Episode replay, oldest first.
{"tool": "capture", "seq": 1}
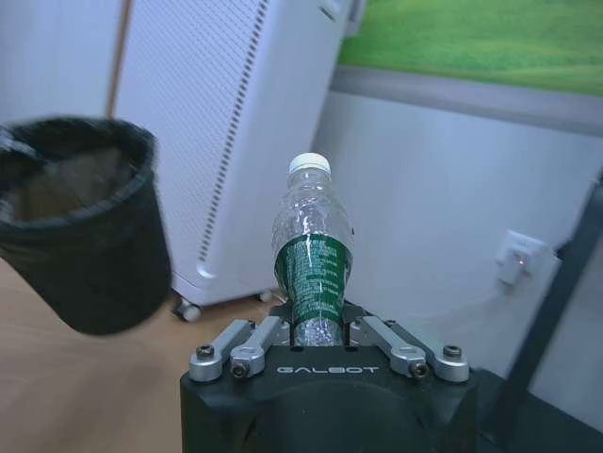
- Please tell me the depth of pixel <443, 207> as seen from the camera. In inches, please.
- about 40.0 inches
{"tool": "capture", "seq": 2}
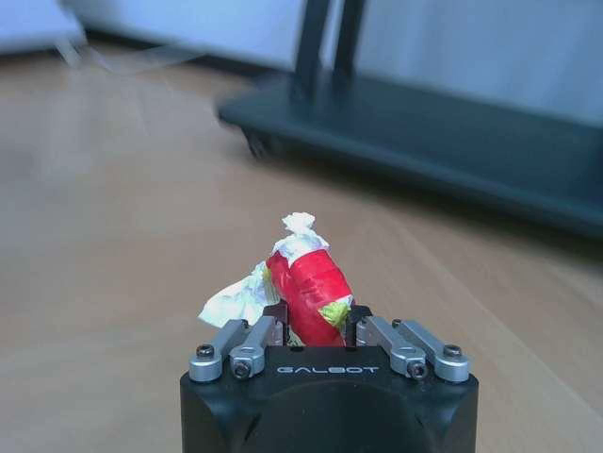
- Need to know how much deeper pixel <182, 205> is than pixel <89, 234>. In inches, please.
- about 2.8 inches
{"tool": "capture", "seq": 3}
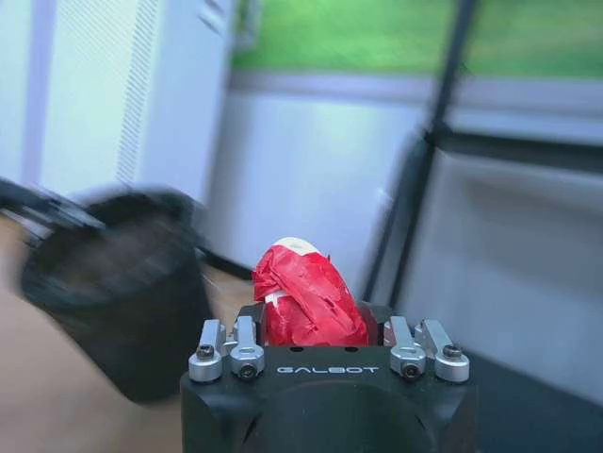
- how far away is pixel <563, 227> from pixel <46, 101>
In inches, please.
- about 60.8 inches
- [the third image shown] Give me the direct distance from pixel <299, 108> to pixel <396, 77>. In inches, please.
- about 13.3 inches
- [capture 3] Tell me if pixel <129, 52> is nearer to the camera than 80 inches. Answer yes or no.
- yes
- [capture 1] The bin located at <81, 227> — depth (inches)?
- about 14.9 inches
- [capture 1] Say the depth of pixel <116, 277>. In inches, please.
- about 17.8 inches
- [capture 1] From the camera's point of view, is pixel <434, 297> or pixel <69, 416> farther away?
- pixel <434, 297>
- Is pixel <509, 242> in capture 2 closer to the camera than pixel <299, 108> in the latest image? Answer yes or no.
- yes
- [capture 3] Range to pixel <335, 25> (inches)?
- about 45.7 inches
